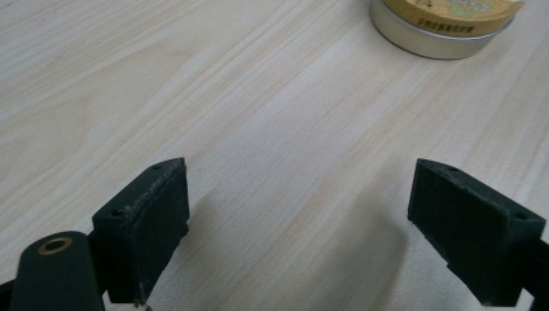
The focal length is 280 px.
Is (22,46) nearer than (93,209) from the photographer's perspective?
No

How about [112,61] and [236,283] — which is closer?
[236,283]

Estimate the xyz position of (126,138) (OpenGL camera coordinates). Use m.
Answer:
(-0.066, 0.008, -0.124)

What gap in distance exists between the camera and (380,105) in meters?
0.132

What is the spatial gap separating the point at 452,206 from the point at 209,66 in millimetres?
121

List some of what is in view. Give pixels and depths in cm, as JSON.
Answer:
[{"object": "tin", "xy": [446, 25], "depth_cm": 12.7}]

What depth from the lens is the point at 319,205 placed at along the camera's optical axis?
11.1cm

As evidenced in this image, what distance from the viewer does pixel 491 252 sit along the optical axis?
0.064 metres

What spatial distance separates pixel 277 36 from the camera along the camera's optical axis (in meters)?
0.152

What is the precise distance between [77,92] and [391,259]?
0.517 feet

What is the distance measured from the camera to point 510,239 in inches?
2.38

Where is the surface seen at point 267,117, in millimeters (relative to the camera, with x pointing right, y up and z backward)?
(-3, 18, -129)

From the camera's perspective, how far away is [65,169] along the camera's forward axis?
4.61 inches

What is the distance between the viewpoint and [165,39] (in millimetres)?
150

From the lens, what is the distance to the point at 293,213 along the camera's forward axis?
11.0 centimetres

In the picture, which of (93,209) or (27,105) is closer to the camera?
(93,209)

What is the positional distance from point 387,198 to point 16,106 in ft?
0.565
